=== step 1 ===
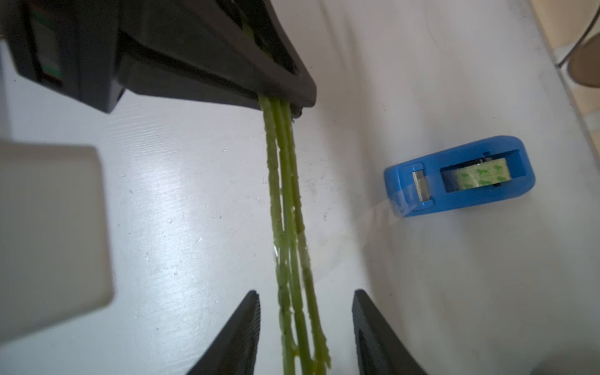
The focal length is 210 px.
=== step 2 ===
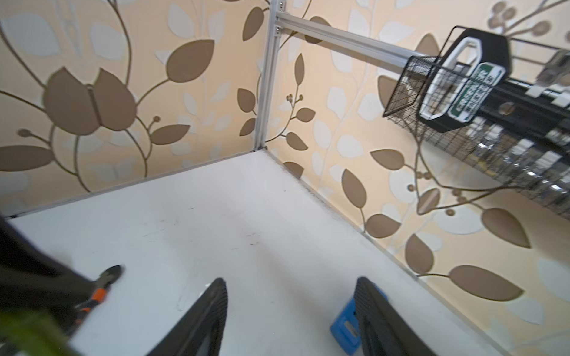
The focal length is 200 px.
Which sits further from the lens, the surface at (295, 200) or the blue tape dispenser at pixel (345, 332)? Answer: surface at (295, 200)
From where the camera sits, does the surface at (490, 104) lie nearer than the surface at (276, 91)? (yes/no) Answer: yes
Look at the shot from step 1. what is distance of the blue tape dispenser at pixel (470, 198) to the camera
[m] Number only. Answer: 0.187
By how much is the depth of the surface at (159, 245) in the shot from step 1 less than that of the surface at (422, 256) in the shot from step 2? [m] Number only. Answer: 0.300
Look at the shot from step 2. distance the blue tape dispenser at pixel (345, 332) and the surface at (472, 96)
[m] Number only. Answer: 0.402
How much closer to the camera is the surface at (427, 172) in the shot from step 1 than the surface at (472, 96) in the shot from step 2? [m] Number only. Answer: 0.080
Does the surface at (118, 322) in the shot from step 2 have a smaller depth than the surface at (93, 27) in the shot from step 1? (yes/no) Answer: no
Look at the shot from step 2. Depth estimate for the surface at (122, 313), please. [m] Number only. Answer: 0.350
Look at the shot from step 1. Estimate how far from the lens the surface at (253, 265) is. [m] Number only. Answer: 0.208
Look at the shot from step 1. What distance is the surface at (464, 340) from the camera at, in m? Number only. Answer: 0.209
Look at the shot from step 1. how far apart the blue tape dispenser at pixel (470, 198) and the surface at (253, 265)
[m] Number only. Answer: 0.209
